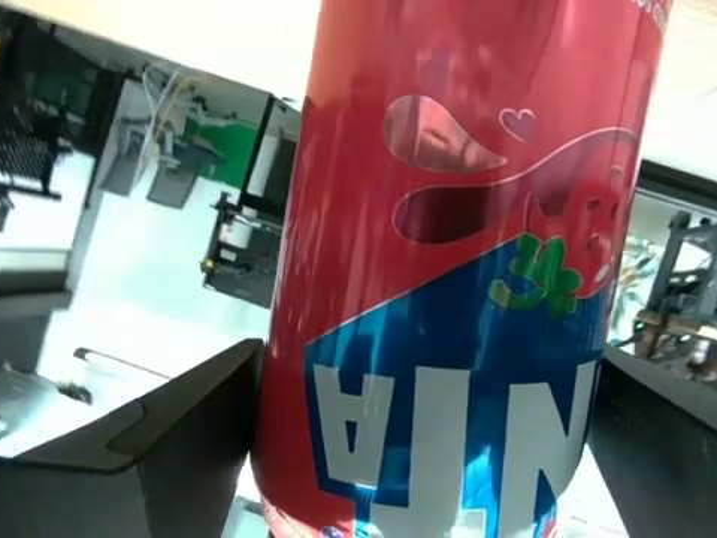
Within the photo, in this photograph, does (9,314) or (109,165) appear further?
(109,165)

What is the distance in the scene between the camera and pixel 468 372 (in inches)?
2.54

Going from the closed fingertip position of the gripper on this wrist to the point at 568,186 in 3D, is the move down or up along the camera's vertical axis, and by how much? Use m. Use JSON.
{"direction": "up", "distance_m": 0.031}

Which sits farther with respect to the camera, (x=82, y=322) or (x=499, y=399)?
(x=82, y=322)

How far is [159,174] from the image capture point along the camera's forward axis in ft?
14.017

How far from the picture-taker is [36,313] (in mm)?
4134

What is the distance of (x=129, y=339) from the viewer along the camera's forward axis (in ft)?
13.948

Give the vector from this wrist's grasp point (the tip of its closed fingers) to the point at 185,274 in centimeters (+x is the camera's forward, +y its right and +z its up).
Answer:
(404.3, -148.8, -2.6)

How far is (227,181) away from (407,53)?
4.247 m

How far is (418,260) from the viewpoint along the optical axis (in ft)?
0.210

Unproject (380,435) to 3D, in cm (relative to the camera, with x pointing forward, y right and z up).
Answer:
(6.6, 0.3, -2.3)

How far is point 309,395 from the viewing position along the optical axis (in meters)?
0.072

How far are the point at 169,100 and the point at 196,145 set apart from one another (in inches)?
19.09

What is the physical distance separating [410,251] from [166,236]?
4472 millimetres

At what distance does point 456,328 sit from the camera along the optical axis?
64 millimetres

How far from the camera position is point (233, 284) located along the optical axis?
134.98 inches

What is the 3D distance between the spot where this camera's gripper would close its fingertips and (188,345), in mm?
4319

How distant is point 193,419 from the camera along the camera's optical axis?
72mm

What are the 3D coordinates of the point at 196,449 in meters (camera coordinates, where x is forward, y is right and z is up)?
(0.073, -0.025, -0.027)

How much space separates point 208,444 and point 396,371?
35mm

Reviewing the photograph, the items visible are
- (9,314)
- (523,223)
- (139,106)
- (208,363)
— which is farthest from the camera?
(139,106)

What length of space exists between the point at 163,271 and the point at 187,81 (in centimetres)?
166.3

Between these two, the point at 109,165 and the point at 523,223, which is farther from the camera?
the point at 109,165

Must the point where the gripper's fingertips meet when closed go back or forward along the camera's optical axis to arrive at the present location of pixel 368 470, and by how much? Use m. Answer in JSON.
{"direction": "back", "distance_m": 0.041}

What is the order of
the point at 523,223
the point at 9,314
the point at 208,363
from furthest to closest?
the point at 9,314
the point at 208,363
the point at 523,223

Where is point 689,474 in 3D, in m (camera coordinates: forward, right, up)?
(0.068, 0.048, -0.030)
